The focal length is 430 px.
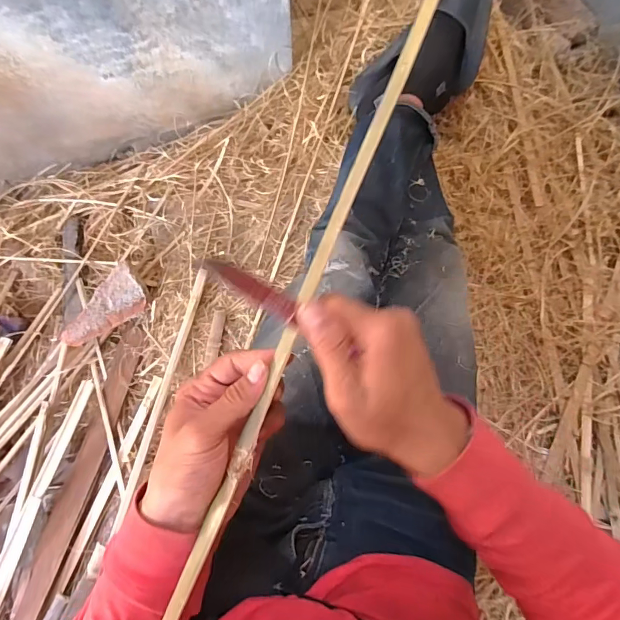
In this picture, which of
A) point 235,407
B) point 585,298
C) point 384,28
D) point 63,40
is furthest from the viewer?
point 384,28

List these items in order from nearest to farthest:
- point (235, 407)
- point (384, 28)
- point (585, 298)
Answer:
1. point (235, 407)
2. point (585, 298)
3. point (384, 28)

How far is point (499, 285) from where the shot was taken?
847 mm

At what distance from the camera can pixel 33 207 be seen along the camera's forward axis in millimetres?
901

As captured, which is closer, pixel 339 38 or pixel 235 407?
pixel 235 407

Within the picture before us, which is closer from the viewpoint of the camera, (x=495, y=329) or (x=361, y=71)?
(x=495, y=329)

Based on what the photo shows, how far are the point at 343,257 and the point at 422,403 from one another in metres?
0.341

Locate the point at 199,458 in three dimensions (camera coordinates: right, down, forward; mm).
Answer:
(-71, 95, 268)

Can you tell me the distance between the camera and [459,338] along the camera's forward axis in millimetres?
589

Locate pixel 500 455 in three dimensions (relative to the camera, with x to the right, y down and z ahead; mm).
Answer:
(129, 100, 295)

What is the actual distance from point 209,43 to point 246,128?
16.2 cm

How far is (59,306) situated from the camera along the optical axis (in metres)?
0.872

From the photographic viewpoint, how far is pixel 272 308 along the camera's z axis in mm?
270

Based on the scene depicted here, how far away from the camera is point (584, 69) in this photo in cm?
99.7

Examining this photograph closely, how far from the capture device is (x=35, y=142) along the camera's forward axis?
0.867m

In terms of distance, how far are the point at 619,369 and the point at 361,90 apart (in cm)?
72.5

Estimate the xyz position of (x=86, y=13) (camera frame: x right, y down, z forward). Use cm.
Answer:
(-34.3, -44.8, 66.5)

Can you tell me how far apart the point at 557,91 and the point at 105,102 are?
93.2 cm

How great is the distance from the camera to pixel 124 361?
83.0 cm

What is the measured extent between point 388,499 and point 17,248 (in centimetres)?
88.9

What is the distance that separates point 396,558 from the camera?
41.3 centimetres

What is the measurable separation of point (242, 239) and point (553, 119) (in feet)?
2.285

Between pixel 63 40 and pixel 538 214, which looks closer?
pixel 63 40
